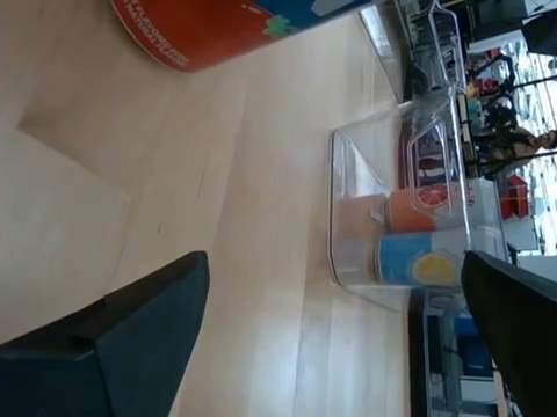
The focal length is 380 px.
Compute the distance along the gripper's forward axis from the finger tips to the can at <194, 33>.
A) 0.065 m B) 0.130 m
A) 0.065 m
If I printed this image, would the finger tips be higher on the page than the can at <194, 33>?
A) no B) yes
A) no
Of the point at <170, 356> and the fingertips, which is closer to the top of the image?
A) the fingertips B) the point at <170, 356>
A) the fingertips
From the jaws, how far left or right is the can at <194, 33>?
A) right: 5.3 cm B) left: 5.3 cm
B) left: 5.3 cm
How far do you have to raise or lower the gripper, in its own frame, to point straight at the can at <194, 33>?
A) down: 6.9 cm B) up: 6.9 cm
B) up: 6.9 cm
